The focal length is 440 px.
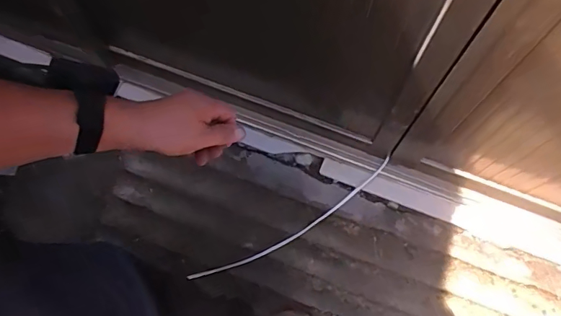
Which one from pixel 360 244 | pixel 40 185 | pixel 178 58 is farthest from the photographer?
pixel 178 58

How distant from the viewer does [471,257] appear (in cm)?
108.2

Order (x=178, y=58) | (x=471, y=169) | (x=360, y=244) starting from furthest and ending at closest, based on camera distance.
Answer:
(x=178, y=58) → (x=360, y=244) → (x=471, y=169)

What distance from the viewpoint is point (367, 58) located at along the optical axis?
4.764 feet

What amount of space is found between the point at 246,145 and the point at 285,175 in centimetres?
13.0

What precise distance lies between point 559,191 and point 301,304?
654mm

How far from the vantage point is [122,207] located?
46.28 inches

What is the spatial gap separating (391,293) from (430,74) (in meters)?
0.599

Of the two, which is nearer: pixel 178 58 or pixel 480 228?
pixel 480 228

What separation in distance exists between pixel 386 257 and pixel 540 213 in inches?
14.68

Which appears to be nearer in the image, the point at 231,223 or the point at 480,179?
the point at 480,179

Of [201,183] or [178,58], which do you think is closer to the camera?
[201,183]

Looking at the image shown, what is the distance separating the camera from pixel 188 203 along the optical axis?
117.4cm

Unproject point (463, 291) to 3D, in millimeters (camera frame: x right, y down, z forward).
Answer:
(452, 329, 1086)

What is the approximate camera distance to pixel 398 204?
1.112 m

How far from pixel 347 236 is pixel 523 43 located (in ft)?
2.109

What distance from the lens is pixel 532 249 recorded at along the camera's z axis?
1061 millimetres

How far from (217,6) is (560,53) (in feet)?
3.059

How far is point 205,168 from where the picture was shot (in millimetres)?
1161

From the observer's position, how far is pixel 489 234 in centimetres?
107.2

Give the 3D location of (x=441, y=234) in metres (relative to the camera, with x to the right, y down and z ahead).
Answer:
(0.400, 0.191, 1.092)

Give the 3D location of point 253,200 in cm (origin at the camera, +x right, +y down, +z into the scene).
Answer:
(-7.1, 11.3, 115.5)

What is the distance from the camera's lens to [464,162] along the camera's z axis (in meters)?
1.011
